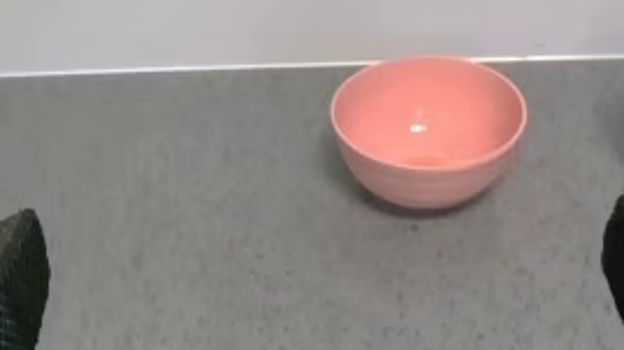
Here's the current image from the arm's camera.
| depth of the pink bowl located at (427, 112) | 63.0 centimeters. |
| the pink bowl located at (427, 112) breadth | 14.0 centimeters. |
